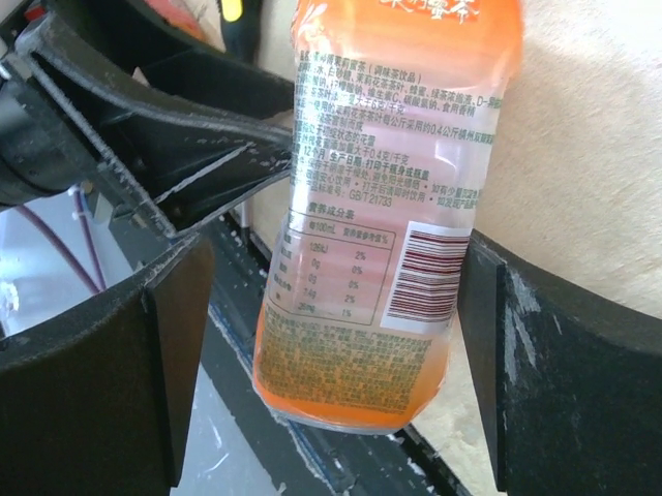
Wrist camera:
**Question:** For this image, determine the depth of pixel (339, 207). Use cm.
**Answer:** 13.0 centimetres.

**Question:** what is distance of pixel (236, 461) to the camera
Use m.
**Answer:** 0.279 metres.

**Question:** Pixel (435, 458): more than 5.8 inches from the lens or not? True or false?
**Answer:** True.

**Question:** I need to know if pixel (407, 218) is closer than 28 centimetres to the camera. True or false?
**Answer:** True.

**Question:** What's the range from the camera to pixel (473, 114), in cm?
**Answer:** 12.5 centimetres.

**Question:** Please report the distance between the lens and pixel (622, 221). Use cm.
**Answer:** 17.4 centimetres.

